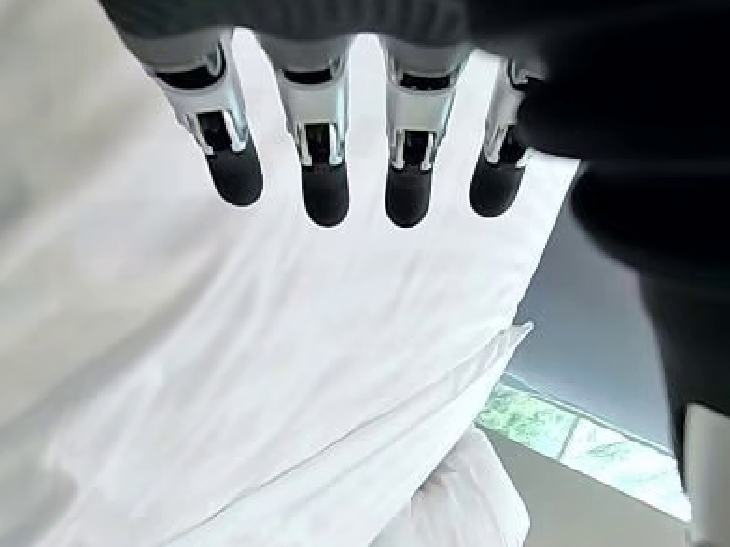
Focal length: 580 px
how far away is pixel column 161, row 172 from the camera in this shot
Give it in cm.
24.1 cm.
Determine whether pixel column 288, row 305 is located at a distance greater than 20 cm from the camera. Answer yes or no.
Yes.
Pixel column 475, row 471 is how far from the camera in cm?
104.9 cm.
Pixel column 178, row 359 — depth in cm?
29.0 cm.
In terms of distance to the camera, which is greater: pixel column 497, row 204 or pixel column 682, row 407?
Pixel column 497, row 204.
